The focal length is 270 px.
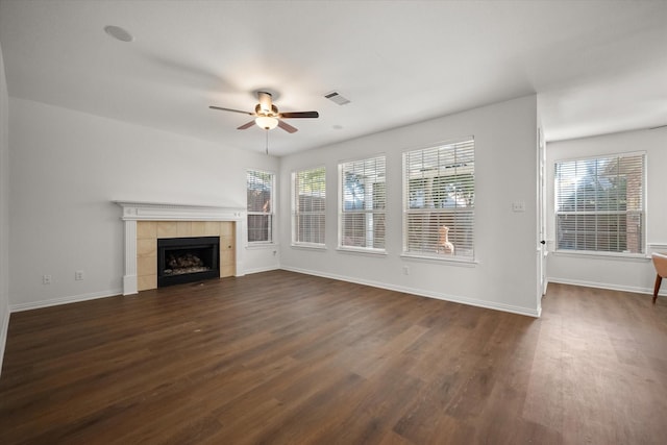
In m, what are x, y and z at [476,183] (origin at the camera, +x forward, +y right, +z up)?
(3.98, 2.08, 0.56)

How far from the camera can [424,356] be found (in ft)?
8.11

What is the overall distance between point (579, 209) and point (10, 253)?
9113mm

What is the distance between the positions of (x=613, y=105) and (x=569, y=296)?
9.50ft

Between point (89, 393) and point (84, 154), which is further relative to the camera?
point (84, 154)

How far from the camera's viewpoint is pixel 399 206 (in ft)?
15.7

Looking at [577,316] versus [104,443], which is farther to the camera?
[577,316]

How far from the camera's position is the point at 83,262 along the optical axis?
13.8ft

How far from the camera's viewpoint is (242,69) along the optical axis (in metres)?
2.96

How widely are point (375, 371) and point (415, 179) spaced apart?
3.25 m

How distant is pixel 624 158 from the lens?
15.8 ft

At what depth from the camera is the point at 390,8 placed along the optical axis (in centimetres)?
212

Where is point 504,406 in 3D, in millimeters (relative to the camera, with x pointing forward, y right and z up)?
(1810, 1129, -1215)

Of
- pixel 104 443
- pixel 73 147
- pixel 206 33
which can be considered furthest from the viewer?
pixel 73 147

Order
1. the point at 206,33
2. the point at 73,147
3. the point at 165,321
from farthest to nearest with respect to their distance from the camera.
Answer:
the point at 73,147 → the point at 165,321 → the point at 206,33

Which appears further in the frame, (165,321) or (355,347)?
(165,321)

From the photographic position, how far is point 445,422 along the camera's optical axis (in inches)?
65.8

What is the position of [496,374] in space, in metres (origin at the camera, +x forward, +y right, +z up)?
(2.19, 1.30, -1.21)

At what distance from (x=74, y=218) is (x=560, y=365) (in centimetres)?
626

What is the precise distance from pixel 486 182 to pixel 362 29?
2.69m

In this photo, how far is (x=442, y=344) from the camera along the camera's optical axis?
2715mm

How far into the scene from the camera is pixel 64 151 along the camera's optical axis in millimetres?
4070

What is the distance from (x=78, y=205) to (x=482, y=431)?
5.60 meters
